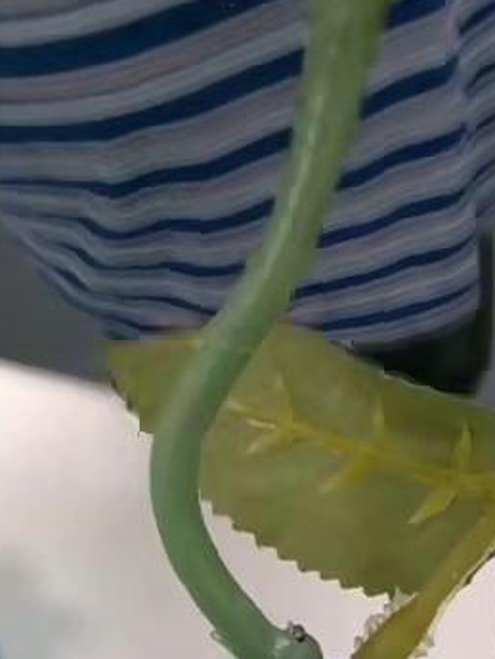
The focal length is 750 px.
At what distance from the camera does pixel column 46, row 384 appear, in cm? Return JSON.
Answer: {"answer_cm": 59.4}
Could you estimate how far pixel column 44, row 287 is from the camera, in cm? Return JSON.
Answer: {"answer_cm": 163.8}
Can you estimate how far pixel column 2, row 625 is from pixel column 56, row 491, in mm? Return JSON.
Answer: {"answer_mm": 92}
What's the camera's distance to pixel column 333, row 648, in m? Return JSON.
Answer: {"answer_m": 0.450}
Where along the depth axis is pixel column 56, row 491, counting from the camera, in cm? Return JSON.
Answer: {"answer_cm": 54.3}
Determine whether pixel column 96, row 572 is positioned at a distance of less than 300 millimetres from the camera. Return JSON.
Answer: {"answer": false}
